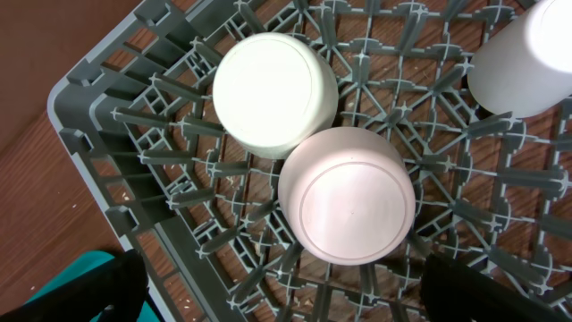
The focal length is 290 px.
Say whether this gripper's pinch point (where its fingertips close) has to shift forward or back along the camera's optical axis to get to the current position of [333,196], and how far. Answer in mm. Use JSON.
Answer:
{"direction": "forward", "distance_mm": 123}

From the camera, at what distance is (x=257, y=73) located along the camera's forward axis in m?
0.24

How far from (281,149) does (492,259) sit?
0.22m

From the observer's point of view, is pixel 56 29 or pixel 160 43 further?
pixel 56 29

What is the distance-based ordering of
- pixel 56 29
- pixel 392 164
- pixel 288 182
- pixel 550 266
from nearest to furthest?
pixel 392 164, pixel 288 182, pixel 550 266, pixel 56 29

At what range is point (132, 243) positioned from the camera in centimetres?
26.6

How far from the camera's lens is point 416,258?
29.7cm

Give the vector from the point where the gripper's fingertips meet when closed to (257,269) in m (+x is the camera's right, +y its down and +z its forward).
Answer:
(-0.027, 0.084, 0.218)

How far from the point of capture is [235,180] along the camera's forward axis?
1.146 ft

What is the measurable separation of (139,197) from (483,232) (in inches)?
13.97

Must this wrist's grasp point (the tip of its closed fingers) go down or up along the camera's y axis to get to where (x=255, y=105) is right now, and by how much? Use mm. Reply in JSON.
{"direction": "up", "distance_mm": 80}

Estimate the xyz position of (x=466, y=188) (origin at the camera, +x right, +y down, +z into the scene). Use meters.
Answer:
(0.183, 0.029, 0.289)

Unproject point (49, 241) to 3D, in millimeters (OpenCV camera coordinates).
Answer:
(-336, 118, 412)

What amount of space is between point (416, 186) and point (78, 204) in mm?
437

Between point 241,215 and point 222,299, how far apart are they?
92mm

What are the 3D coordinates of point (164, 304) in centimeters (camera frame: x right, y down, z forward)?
(-10.6, 12.9, 25.6)

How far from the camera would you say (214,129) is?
0.31 m

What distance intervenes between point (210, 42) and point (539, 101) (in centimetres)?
32.4

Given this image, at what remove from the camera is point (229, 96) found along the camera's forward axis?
9.80 inches

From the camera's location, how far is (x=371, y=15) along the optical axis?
29.9 centimetres

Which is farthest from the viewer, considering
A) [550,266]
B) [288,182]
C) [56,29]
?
[56,29]

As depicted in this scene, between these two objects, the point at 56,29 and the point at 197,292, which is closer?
the point at 197,292

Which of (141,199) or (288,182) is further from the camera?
(141,199)

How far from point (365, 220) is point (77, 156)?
0.27m

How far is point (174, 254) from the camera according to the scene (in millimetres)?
300

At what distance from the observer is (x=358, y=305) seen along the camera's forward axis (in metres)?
0.28

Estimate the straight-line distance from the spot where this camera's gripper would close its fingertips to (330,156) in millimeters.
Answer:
132
